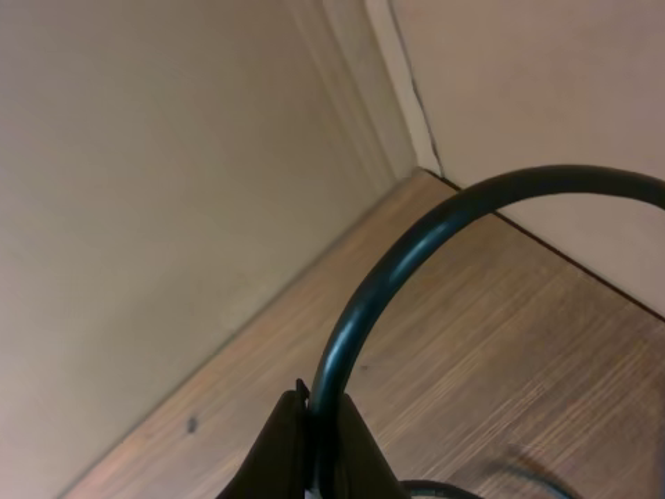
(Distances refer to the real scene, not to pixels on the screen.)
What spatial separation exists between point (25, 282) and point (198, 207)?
0.452ft

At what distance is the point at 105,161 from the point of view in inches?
11.93

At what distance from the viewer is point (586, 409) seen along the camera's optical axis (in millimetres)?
330

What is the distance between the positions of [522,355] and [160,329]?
0.32m

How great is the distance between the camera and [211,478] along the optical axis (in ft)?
1.35

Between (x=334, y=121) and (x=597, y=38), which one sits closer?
(x=597, y=38)

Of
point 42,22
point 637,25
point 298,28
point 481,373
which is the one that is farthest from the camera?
point 481,373

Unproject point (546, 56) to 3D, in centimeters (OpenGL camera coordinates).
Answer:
(11.7, 10.6, -24.8)

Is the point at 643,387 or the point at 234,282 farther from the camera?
the point at 234,282

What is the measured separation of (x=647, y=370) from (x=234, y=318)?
1.184 ft

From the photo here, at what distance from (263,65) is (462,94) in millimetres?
148

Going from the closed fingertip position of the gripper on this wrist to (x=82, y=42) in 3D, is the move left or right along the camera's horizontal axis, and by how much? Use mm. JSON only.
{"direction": "left", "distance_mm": 143}

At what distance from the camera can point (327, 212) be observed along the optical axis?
452 millimetres

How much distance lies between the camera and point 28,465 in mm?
427

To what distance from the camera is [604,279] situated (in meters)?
0.37

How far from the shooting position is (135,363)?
43.0cm

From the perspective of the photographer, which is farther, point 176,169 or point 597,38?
point 176,169

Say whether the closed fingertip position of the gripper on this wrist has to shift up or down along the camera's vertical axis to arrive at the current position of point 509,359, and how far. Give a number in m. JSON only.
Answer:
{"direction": "down", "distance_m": 0.054}

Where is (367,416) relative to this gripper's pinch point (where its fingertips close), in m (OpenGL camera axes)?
(0.033, -0.109, -0.293)

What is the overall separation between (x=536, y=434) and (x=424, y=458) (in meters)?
0.09

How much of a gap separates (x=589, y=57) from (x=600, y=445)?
25.7cm

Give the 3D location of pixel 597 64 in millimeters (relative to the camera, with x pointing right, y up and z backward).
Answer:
(131, 91, -224)

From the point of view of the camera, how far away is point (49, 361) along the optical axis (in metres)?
0.37

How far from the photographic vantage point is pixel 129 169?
316mm

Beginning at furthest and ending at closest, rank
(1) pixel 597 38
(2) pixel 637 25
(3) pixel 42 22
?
(3) pixel 42 22, (1) pixel 597 38, (2) pixel 637 25

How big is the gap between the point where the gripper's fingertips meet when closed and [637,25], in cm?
21.1

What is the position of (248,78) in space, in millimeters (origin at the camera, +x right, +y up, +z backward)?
(-61, 124, -323)
